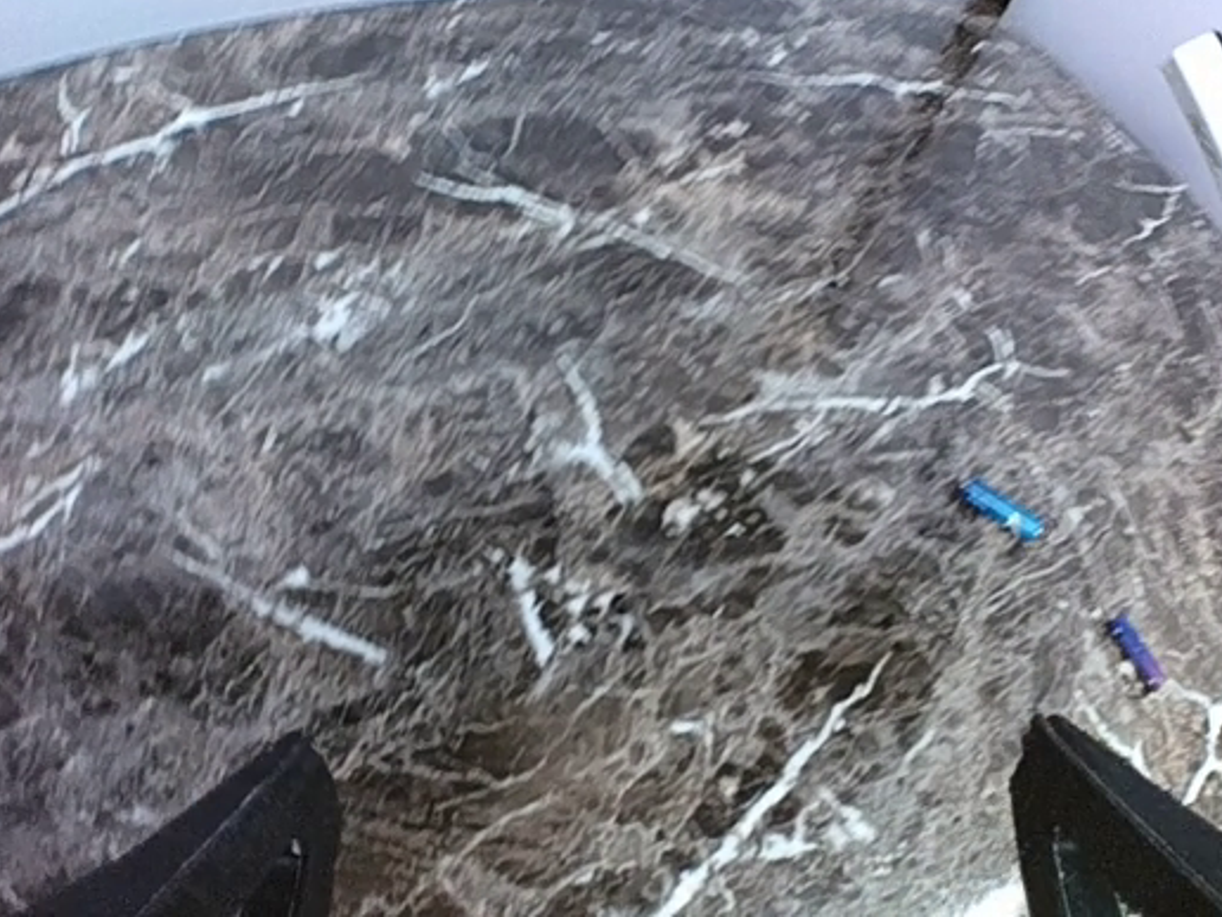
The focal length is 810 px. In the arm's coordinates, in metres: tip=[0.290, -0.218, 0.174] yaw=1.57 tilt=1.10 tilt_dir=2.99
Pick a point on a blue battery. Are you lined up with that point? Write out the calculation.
Blue battery: pixel (976, 491)
Where the gripper would land if lowered straight down: (529, 843)
Offset right in the image ≈ 0.190 m
Offset up in the image ≈ 0.147 m
Image right, in the arm's axes = (cos(yaw), sin(yaw)) = (cos(1.57), sin(1.57)) = (0.001, 1.000)
Image up, in the arm's axes = (-sin(yaw), cos(yaw)) = (-1.000, 0.001)
Move = offset right × image right + offset up × image up = 0.190 × (0.001, 1.000) + 0.147 × (-1.000, 0.001) = (-0.147, 0.190) m
New position = tip + move = (0.290, -0.218) + (-0.147, 0.190) = (0.143, -0.028) m
Length of the move = √((-0.147)² + 0.190²) = 0.240 m
Lined up (within 0.02 m)? 0.240 ≥ 0.02, so no
